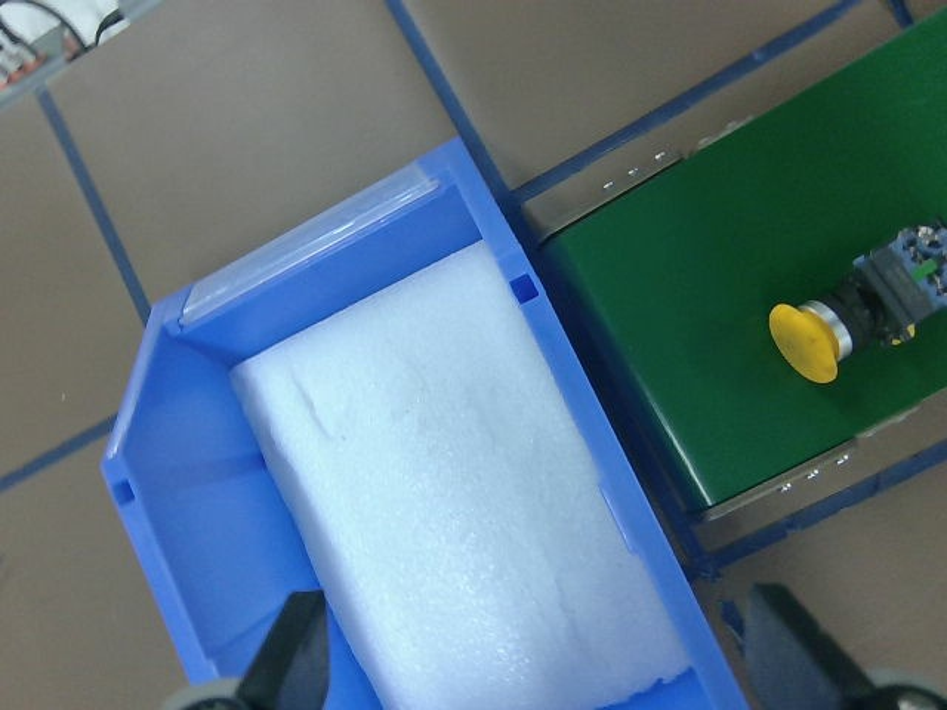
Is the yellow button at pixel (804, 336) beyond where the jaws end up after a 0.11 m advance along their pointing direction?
Yes.

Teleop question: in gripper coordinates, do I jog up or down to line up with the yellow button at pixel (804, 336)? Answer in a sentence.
In gripper coordinates, the vertical direction toward the yellow button at pixel (804, 336) is up.

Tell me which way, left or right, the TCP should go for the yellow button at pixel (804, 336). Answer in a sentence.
From the hand's current position, the yellow button at pixel (804, 336) is to the right.

